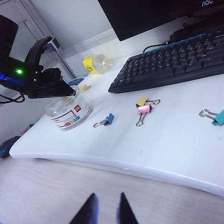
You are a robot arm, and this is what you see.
Operator: The pink clip @ (144, 110): less than 0.17 meters from camera? Reply YES or NO.
Robot: NO.
Operator: Point (81, 76): less than 0.6 meters from camera? Reply YES or NO.
Robot: NO.
Operator: Point (132, 194): less than 0.13 meters from camera? Reply YES or NO.
Robot: NO.
Operator: Point (62, 195): less than 0.83 meters from camera? Reply YES or NO.
Robot: YES.
Operator: Point (52, 188): less than 1 meter from camera? Reply YES or NO.
Robot: YES.
Operator: Point (191, 91): less than 0.3 meters from camera? Reply YES or NO.
Robot: NO.
